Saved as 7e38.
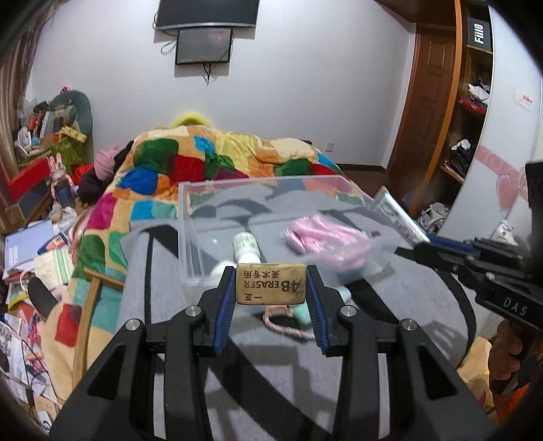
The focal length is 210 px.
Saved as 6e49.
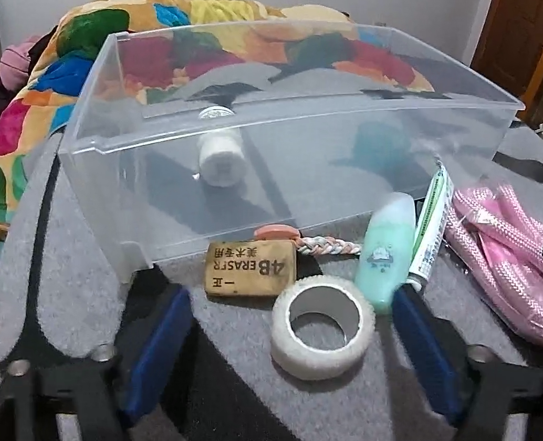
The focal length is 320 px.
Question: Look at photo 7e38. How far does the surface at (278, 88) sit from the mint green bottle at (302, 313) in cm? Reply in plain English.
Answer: The real-world distance between the mint green bottle at (302, 313) and the surface at (278, 88) is approximately 173.2 cm.

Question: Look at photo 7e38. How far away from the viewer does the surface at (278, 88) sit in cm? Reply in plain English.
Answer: Measured from the camera, the surface at (278, 88) is 146.7 cm away.

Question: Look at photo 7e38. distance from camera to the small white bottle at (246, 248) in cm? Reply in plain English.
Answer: From where the picture was taken, the small white bottle at (246, 248) is about 22.9 cm away.

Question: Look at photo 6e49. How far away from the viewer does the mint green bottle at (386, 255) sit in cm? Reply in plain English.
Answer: The depth of the mint green bottle at (386, 255) is 13.2 cm.

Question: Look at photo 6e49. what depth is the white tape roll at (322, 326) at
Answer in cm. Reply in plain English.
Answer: The white tape roll at (322, 326) is at a depth of 13.4 cm.

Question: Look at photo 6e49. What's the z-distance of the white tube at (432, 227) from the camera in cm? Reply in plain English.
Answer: The distance from the camera to the white tube at (432, 227) is 13.9 cm.

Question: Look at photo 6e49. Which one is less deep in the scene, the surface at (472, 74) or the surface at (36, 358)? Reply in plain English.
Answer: Of the surface at (36, 358) and the surface at (472, 74), the one nearer the lens is the surface at (36, 358).

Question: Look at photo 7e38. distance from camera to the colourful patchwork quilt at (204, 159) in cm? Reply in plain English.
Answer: Looking through the camera, the colourful patchwork quilt at (204, 159) is about 69.2 cm away.

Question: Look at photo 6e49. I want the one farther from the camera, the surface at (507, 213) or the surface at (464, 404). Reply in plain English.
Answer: Of the pair the surface at (507, 213) and the surface at (464, 404), the one farther out is the surface at (507, 213).

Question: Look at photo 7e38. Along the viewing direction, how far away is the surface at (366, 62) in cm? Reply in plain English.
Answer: The distance between the lens and the surface at (366, 62) is 143.2 cm.

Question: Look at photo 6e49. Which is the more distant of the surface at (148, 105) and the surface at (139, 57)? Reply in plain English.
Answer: As for the surface at (148, 105) and the surface at (139, 57), the farther away is the surface at (148, 105).

